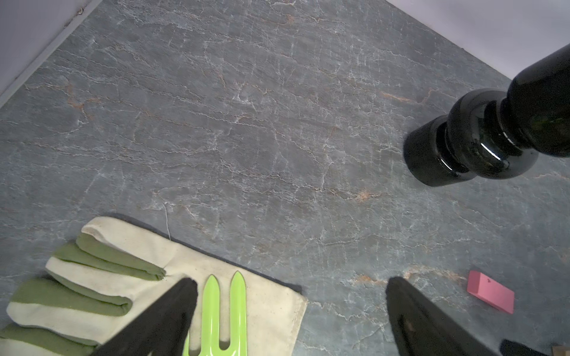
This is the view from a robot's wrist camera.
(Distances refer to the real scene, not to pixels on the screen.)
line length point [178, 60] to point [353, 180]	27.7 centimeters.
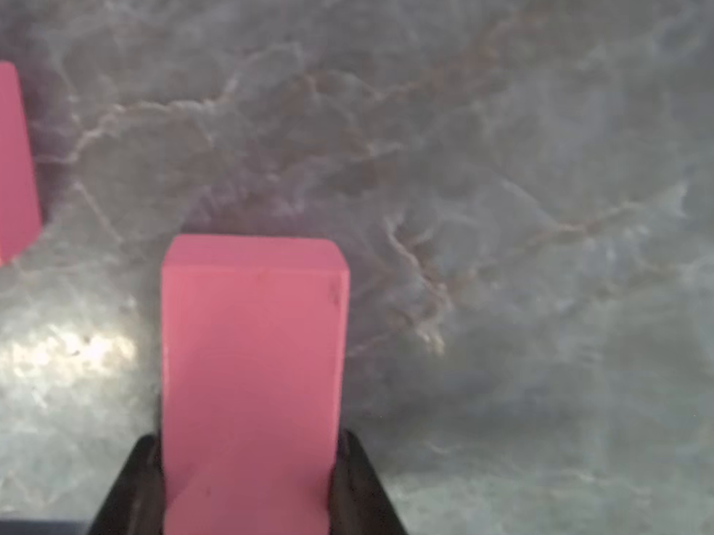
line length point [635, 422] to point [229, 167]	9.1 centimeters.
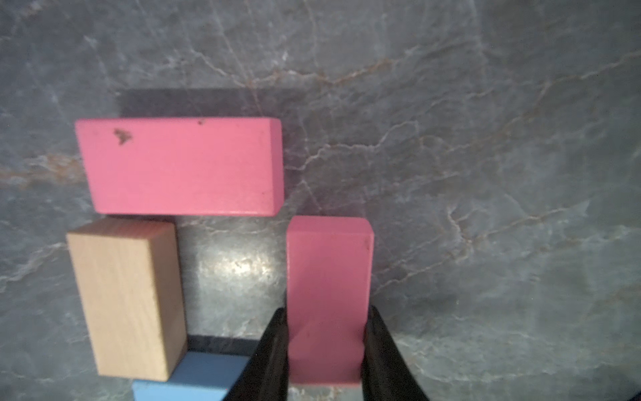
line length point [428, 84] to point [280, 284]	8.9 centimeters.
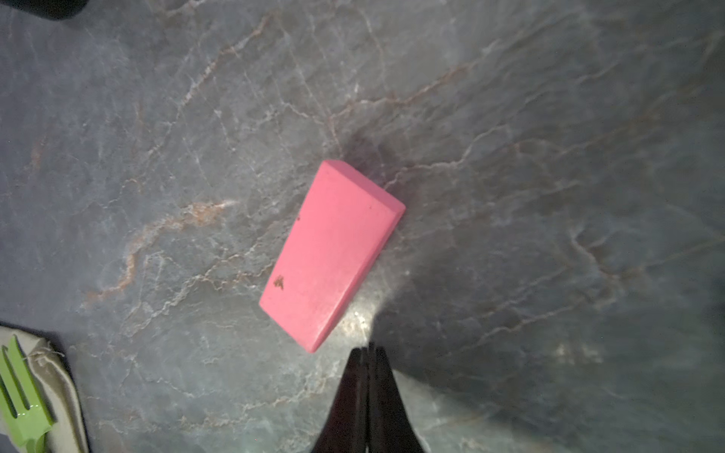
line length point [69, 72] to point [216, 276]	14.2 centimeters.
